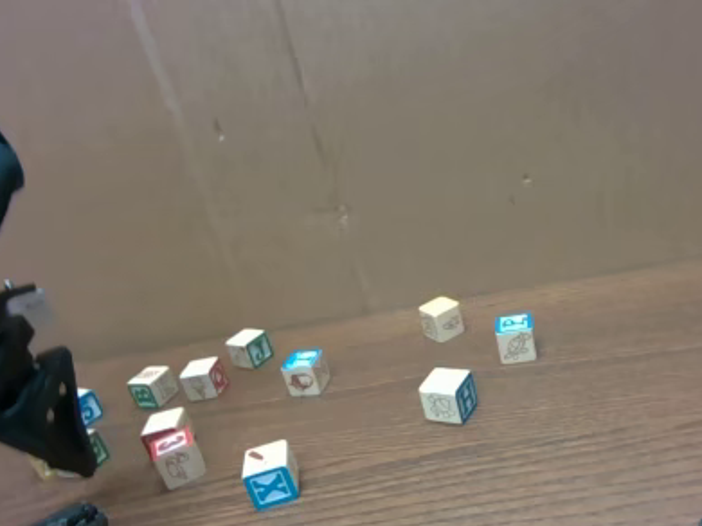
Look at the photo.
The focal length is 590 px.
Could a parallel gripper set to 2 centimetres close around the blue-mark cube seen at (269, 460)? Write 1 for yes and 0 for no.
0
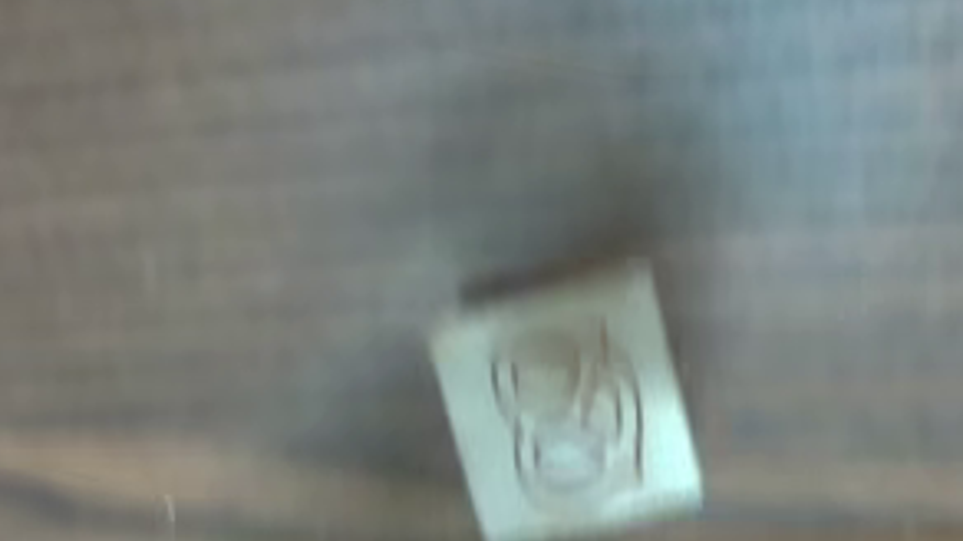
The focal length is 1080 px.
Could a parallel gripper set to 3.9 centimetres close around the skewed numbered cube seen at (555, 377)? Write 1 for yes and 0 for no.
1
